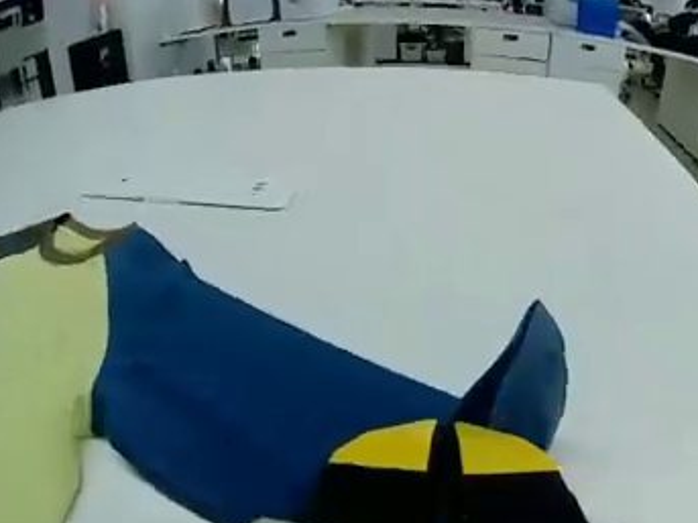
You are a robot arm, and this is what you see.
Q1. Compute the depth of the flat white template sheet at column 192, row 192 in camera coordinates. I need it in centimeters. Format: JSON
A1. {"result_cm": 42.5}

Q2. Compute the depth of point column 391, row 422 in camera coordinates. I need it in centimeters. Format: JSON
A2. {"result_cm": 20.2}

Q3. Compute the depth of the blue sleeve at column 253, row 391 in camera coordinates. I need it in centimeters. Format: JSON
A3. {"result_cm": 22.3}

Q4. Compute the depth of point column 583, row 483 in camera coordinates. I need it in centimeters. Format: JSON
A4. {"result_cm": 15.6}

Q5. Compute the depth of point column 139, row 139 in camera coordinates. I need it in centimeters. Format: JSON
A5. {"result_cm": 59.3}

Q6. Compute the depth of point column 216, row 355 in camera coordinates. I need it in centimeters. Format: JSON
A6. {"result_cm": 24.6}

